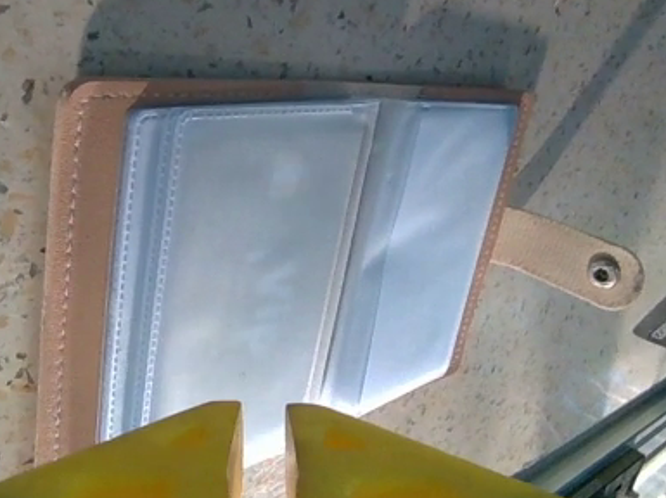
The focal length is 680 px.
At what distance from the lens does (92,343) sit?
130mm

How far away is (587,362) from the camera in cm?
38.8

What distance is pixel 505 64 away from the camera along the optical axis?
0.701ft

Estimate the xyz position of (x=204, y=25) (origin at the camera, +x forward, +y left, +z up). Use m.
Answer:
(0.129, 0.025, 0.044)

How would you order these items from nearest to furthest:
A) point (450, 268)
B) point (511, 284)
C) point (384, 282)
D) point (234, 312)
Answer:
point (234, 312) → point (384, 282) → point (450, 268) → point (511, 284)

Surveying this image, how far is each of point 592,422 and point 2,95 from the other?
16.52 inches

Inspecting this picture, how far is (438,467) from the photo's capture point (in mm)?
74

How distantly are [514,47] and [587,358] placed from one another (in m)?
0.23

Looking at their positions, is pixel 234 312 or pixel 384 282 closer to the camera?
pixel 234 312

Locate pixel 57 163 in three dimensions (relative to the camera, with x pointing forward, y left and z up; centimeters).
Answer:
(11.3, 4.8, 1.5)

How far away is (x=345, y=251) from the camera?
173mm

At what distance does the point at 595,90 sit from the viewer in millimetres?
267

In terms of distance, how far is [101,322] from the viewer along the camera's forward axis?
12.9 centimetres

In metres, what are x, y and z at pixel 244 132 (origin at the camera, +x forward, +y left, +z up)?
(0.133, 0.018, 0.023)

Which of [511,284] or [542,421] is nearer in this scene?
[511,284]

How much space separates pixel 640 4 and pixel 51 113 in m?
0.24

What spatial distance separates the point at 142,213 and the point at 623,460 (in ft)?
1.63

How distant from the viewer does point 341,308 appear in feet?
0.59

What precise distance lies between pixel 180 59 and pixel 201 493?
0.291ft

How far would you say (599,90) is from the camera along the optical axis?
269 millimetres

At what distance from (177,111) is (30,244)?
37 millimetres

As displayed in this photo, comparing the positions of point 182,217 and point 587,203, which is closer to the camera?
point 182,217

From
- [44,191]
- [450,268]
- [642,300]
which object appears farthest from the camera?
[642,300]
